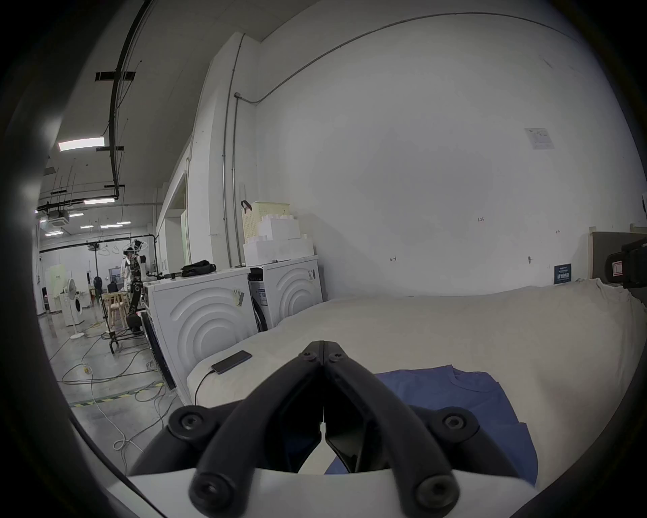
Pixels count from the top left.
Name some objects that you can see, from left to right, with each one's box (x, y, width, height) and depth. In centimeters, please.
1. white washing machine: [144, 268, 114, 137], 73.0 cm
2. black smartphone: [212, 350, 40, 24], 58.4 cm
3. beige plastic crate: [241, 201, 49, 42], 144.7 cm
4. white toy block: [243, 237, 71, 30], 114.3 cm
5. white washing machine: [249, 255, 73, 74], 121.3 cm
6. white toy block: [257, 215, 44, 25], 134.1 cm

